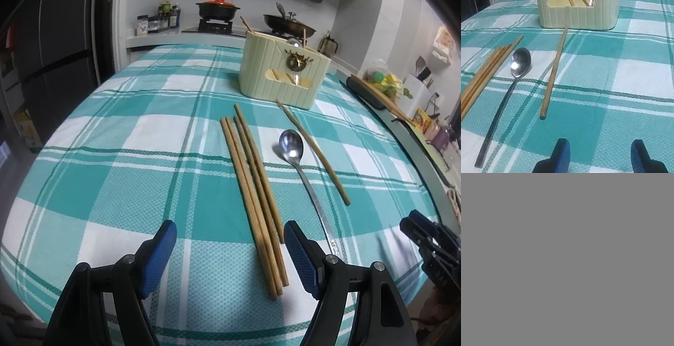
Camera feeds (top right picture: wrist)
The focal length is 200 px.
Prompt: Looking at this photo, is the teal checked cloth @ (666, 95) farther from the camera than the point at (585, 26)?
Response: no

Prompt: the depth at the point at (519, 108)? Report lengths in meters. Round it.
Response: 0.22m

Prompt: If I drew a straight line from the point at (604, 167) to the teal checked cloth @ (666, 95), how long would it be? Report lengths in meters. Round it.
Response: 0.12m

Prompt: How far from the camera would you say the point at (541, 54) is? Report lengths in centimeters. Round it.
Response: 31cm

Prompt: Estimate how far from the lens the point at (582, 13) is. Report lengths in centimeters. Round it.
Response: 35cm

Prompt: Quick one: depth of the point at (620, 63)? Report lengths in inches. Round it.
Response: 10in

